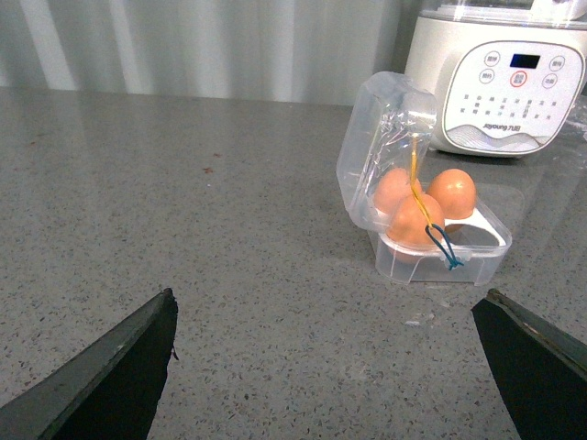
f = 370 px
**Question:** Give me the depth of point <265, 203>.
**Answer:** 373 millimetres.

**Question:** Along the viewing direction, how far away is point <382, 278>?
**Answer:** 279 millimetres.

**Question:** Distance from point <63, 220> to point <260, 343>?
**Answer:** 231 millimetres.

